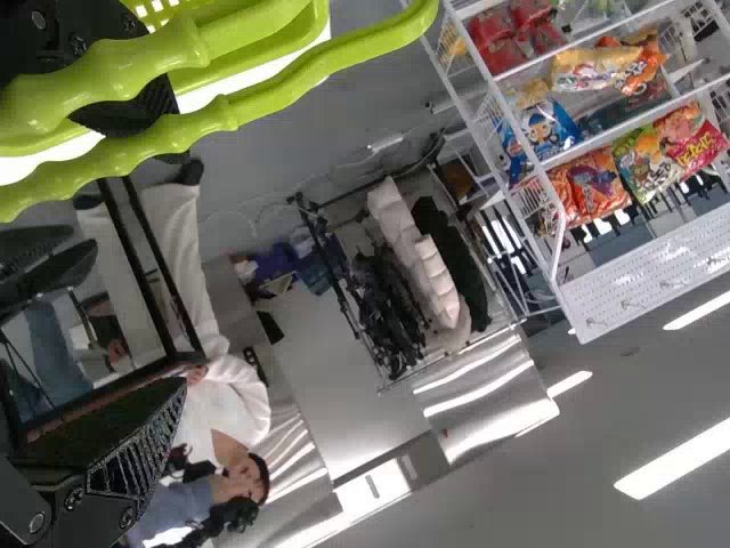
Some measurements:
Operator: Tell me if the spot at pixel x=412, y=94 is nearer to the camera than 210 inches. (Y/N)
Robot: Y
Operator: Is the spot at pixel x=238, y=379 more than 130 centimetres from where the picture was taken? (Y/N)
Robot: Y
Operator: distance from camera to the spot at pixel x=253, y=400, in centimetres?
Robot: ~204.1 centimetres
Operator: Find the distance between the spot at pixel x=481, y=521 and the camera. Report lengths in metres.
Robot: ~3.225 metres
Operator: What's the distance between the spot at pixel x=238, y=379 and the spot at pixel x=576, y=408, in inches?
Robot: ~147.4 inches
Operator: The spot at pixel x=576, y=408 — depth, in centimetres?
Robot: ~444.8 centimetres
